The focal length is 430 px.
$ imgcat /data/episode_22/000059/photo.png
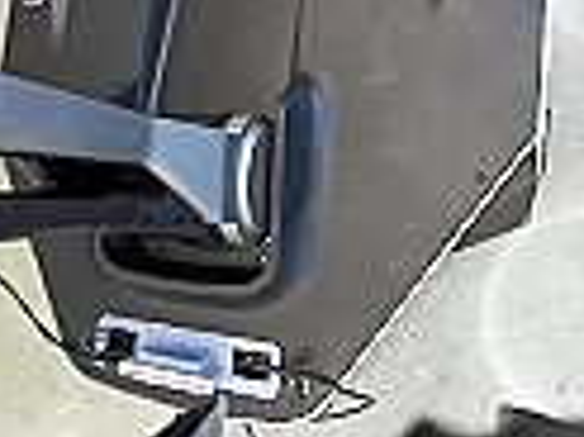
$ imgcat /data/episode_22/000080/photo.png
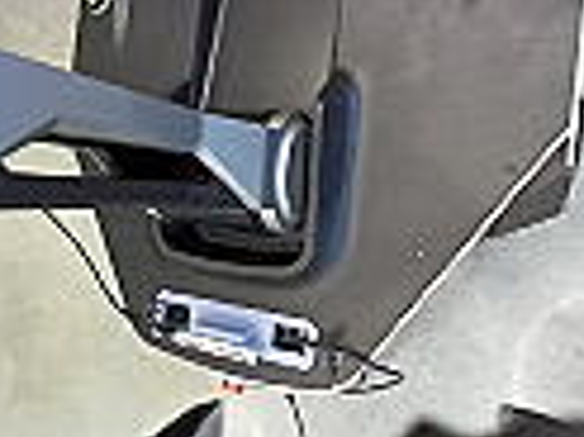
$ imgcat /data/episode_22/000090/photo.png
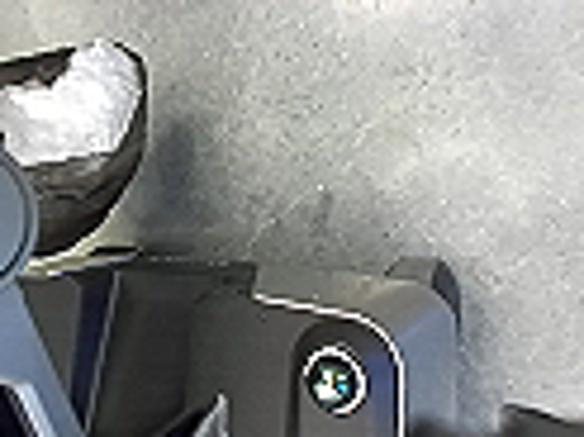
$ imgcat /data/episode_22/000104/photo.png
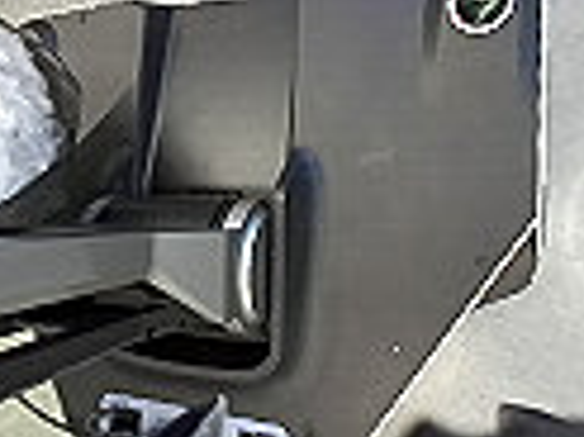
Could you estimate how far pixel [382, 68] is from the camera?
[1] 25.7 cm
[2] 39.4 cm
2
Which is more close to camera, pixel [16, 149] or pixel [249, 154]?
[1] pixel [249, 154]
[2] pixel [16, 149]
2
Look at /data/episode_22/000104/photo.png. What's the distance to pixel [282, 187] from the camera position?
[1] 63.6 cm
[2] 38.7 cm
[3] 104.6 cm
2
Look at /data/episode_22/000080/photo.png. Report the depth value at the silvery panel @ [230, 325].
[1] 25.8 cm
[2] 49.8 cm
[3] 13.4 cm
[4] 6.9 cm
2
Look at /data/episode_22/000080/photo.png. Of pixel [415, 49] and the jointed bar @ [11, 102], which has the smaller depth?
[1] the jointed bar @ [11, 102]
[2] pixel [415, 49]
1
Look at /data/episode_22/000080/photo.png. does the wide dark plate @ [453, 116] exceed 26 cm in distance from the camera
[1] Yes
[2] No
1
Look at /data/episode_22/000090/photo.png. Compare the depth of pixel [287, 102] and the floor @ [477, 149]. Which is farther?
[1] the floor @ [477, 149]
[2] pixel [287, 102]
2
